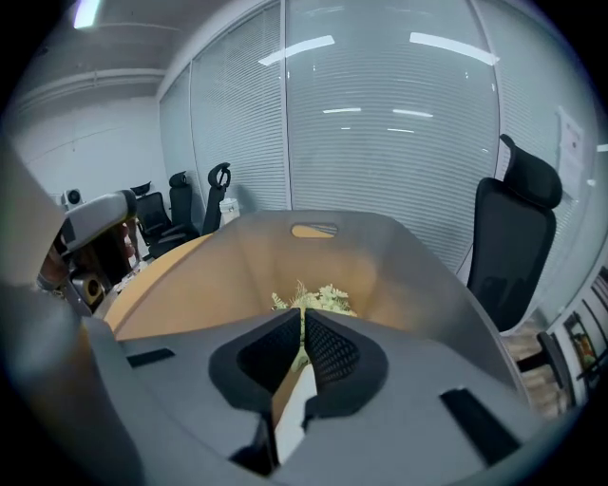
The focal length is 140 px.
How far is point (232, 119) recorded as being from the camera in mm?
746

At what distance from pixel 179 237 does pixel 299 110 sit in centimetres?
125.7

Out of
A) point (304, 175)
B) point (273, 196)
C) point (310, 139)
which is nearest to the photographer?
point (310, 139)

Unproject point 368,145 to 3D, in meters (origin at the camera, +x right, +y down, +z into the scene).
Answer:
(0.281, -0.425, 0.552)

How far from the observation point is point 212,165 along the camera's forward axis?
3.326 ft

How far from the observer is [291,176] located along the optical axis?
2.585 feet

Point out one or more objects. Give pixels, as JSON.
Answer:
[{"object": "basket", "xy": [428, 276]}, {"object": "flowers", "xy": [318, 296]}]

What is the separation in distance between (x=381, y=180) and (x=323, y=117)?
1.366ft

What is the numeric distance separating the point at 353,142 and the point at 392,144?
17.5 cm

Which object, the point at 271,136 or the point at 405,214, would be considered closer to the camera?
the point at 405,214

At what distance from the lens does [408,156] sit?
49.2cm

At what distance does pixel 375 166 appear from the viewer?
0.581 meters

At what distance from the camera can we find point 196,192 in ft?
4.184

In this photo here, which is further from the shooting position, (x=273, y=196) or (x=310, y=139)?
(x=273, y=196)

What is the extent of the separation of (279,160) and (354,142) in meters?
0.424

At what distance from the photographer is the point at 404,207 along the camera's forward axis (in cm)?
59.9

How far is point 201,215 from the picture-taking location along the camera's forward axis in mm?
1413

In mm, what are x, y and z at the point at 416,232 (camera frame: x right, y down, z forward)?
(554, -37, 616)
